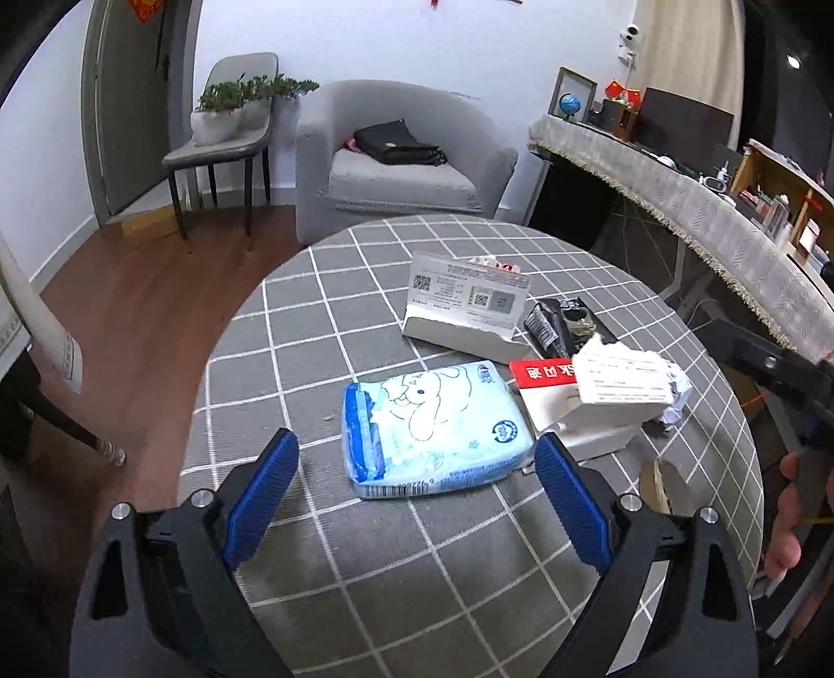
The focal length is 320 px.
<question>quick one: in the image, would the blue tissue pack at (433, 433) go down or up to get to the opened carton at (464, 313)?</question>
<answer>Up</answer>
<question>Based on the image, is the blue tissue pack at (433, 433) less than 200 mm across?</question>
<answer>Yes</answer>
<question>Looking at the opened carton at (464, 313), would the blue tissue pack at (433, 433) have to come closer to the camera or go farther from it to end up there?</question>
<answer>Farther</answer>
